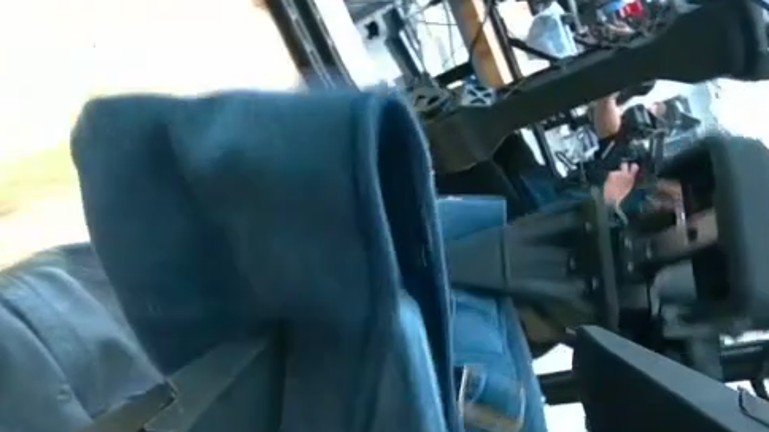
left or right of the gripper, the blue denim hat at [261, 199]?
Left
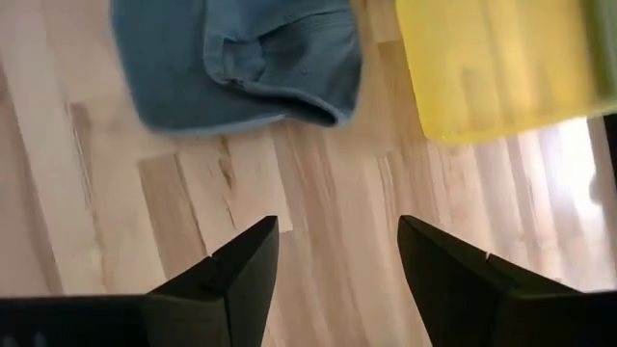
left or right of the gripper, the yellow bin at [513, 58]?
Right
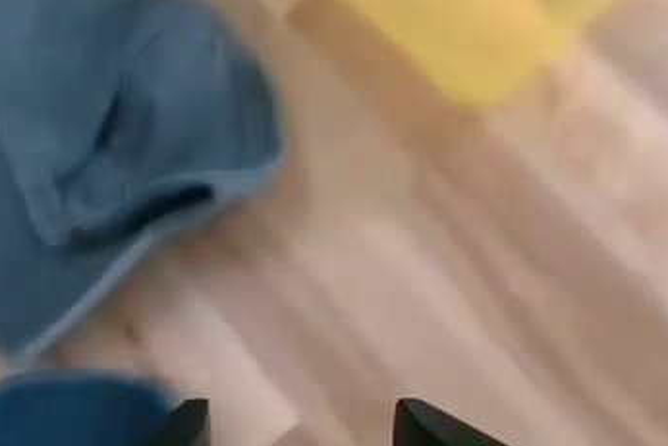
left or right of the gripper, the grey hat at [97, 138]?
Left
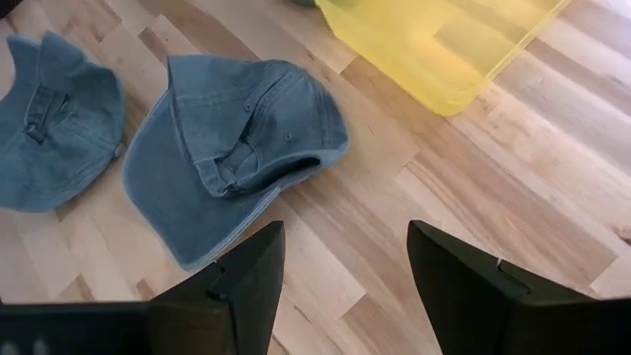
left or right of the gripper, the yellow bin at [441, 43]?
Right
